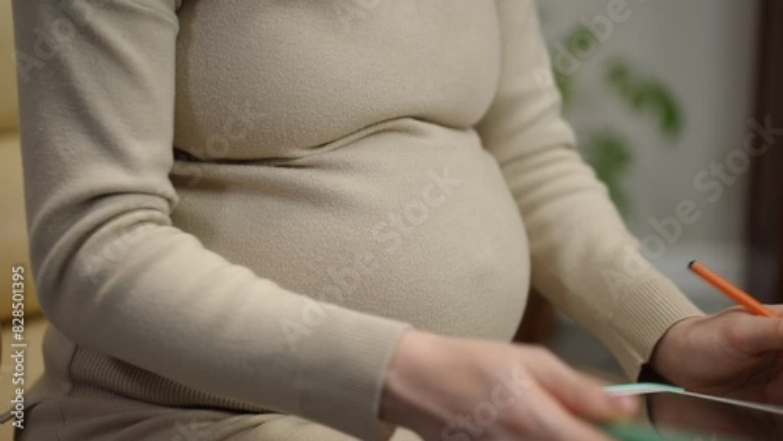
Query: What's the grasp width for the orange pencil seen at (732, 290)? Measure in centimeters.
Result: The orange pencil seen at (732, 290): about 0.9 centimeters.
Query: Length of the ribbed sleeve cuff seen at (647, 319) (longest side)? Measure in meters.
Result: I'd guess 0.079 meters.
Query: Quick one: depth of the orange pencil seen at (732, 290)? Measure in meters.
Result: Depth: 1.175 meters.
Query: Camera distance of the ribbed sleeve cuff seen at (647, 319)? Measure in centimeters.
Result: The depth is 126.3 centimeters.
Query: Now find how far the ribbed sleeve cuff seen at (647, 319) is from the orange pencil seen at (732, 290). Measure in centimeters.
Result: The distance is about 10.4 centimeters.
